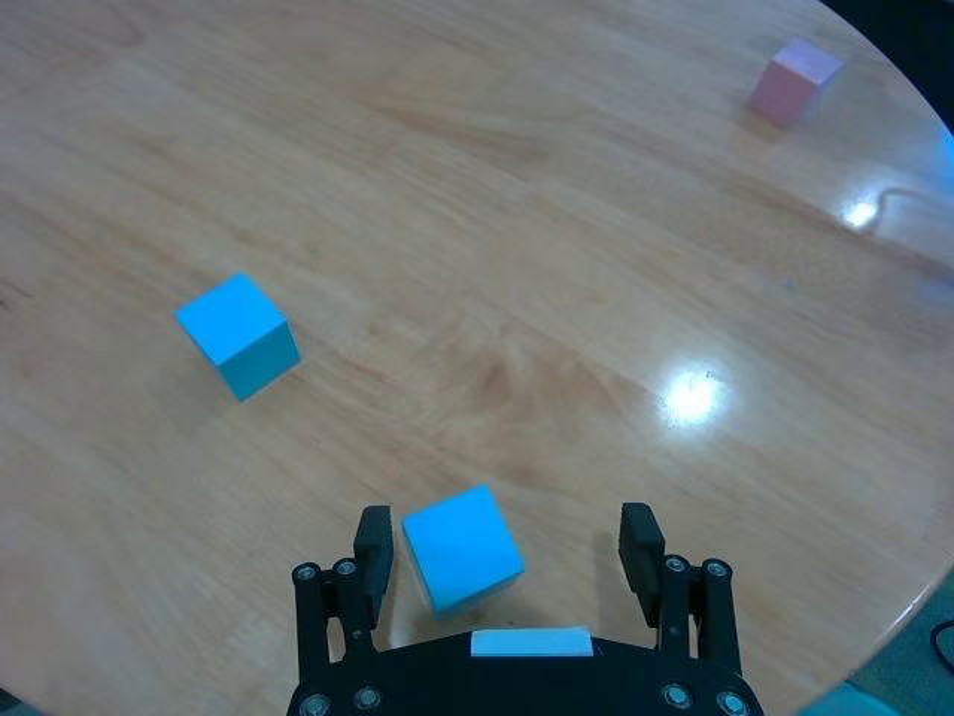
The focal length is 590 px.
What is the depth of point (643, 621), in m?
0.203
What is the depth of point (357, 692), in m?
0.098
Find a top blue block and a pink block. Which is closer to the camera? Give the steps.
Top blue block: pixel (230, 316), depth ≈ 21.6 cm
Pink block: pixel (799, 73), depth ≈ 31.4 cm
Comparison: 21.6 < 31.4
Closer to the camera: top blue block
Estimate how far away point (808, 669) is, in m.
0.199
